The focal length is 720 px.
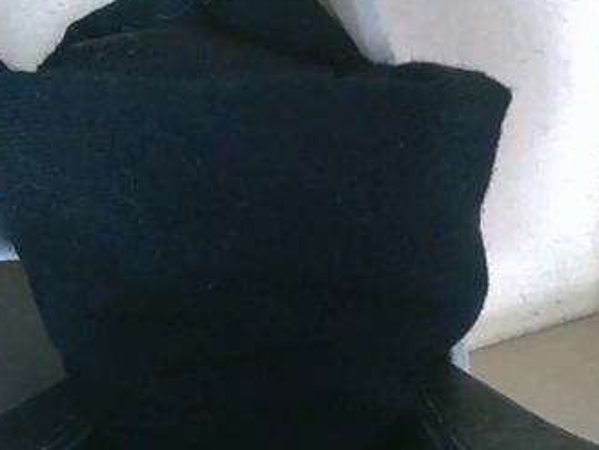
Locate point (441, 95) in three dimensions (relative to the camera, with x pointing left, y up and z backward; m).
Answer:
(-0.016, 0.015, -0.082)

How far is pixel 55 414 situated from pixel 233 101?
0.04 m

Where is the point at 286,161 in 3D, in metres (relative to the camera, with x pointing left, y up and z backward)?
(0.001, 0.007, -0.083)

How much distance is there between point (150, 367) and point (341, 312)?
0.03 metres

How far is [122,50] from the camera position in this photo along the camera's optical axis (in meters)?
0.09

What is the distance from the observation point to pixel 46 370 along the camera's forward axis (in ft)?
0.42

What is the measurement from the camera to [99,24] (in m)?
0.10

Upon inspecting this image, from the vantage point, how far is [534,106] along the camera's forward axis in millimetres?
151

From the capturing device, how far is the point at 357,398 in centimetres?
9.6

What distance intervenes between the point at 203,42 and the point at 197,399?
0.05 m

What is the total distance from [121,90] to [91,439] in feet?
0.14

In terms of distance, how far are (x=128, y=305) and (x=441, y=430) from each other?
40 millimetres

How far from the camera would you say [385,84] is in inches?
3.22

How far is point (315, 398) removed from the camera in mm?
95

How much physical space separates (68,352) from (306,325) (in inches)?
1.22

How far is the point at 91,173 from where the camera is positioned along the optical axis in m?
0.08

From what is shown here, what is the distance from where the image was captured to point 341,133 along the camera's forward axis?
8.2cm

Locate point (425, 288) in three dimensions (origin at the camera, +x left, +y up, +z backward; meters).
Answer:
(-0.016, -0.008, -0.092)
